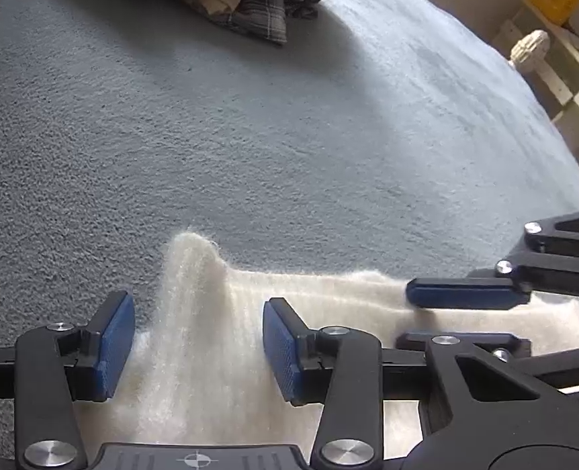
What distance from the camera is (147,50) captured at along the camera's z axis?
0.885 ft

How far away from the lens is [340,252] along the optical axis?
26.5 cm

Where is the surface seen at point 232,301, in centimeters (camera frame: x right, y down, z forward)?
(-1.9, 2.3, 17.2)

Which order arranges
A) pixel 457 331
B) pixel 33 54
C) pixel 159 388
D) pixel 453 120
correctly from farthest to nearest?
1. pixel 453 120
2. pixel 457 331
3. pixel 33 54
4. pixel 159 388

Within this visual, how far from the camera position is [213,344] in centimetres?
15.0

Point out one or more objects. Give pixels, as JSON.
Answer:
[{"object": "cloth", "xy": [191, 278]}]

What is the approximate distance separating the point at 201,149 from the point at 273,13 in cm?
18.0

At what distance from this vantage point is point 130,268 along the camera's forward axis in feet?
0.598

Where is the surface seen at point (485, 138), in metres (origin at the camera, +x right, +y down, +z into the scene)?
(0.243, -0.111, 0.576)

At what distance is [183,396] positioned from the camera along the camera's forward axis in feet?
0.435

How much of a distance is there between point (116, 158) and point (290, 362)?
0.458 ft

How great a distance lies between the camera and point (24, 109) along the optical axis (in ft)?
0.626

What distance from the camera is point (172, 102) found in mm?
254

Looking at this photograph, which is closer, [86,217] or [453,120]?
[86,217]

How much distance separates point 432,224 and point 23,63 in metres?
0.279

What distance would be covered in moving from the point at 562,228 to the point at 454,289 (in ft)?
0.215

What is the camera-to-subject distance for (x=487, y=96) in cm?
72.8

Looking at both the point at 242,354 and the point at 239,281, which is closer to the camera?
the point at 242,354
